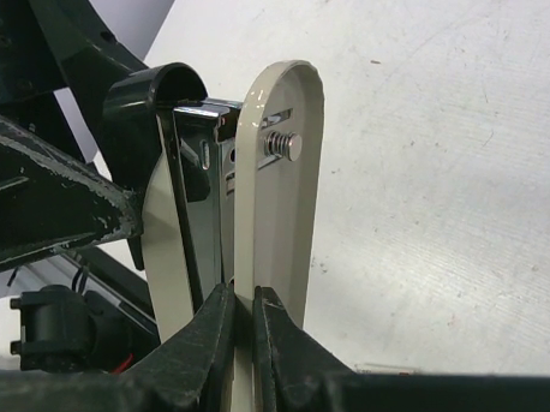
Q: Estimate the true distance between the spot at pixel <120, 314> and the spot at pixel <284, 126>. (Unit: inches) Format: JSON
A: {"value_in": 20.7}
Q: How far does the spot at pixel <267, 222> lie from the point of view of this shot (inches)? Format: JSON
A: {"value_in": 5.5}
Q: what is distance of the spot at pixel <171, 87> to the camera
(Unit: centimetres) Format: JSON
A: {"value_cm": 14.0}
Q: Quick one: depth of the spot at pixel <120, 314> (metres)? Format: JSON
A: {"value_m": 0.594}
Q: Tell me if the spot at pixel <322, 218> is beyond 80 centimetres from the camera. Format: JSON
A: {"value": false}
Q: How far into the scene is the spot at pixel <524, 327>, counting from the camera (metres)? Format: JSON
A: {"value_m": 0.377}
